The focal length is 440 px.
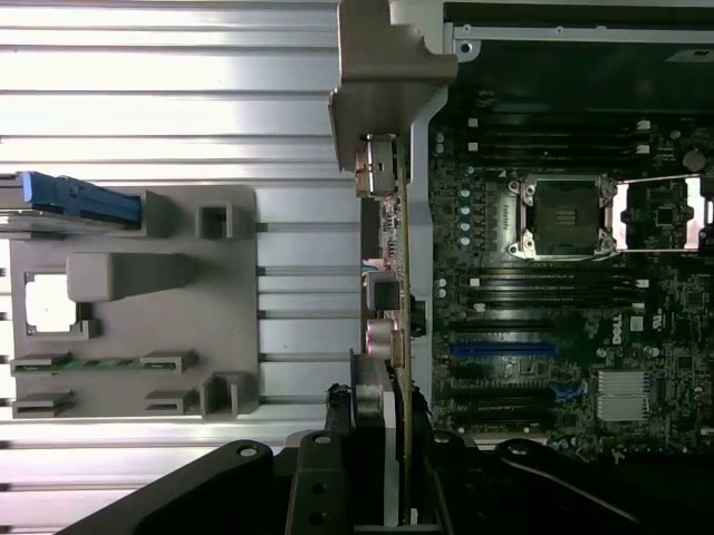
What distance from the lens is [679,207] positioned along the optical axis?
386 millimetres

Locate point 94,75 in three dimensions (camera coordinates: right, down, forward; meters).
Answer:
(-0.237, -0.179, 0.393)

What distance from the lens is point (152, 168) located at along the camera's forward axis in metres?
0.396

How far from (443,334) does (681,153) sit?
0.871 ft

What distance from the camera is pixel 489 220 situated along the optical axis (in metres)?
0.379

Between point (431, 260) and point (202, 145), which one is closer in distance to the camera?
point (431, 260)

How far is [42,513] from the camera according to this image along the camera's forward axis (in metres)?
0.406

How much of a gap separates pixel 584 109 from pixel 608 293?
16.2cm

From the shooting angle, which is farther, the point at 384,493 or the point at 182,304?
the point at 182,304

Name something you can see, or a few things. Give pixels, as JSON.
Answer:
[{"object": "gpu", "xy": [393, 279]}]

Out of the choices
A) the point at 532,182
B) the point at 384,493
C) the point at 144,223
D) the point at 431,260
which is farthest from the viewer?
the point at 532,182

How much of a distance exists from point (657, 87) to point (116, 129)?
1.467 feet

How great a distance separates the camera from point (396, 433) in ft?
0.397

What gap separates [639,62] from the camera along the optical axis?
27.1 centimetres

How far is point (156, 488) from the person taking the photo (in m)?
0.085

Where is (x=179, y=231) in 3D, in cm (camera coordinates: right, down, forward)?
(-15.9, -3.7, 39.3)

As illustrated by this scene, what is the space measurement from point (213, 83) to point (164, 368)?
0.256m

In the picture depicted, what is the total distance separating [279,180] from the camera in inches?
15.69
